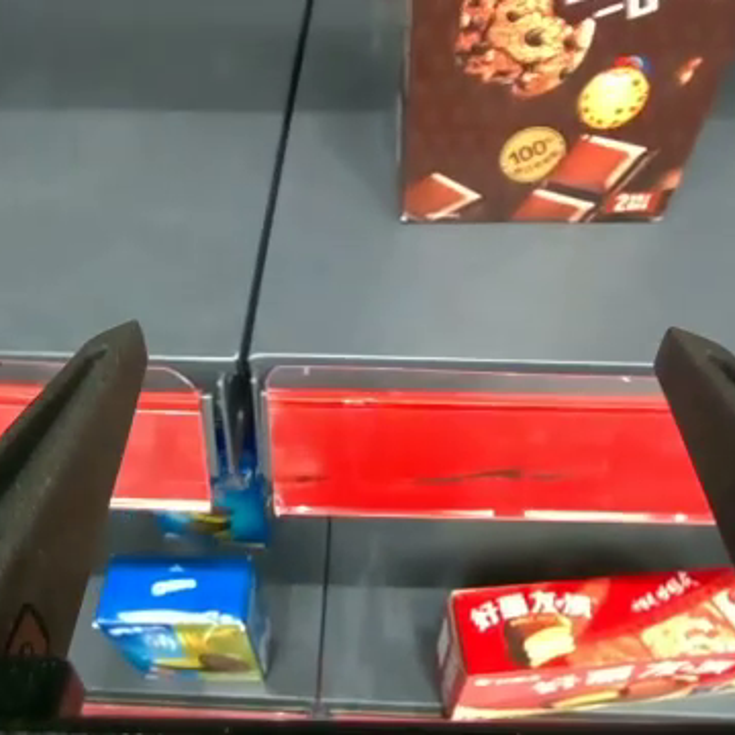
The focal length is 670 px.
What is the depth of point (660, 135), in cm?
20.1
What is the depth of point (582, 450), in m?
0.196
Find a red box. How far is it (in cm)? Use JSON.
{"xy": [554, 646], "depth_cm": 42.1}
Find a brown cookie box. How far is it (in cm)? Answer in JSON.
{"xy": [599, 174], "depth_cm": 21.1}
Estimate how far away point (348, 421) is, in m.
0.193
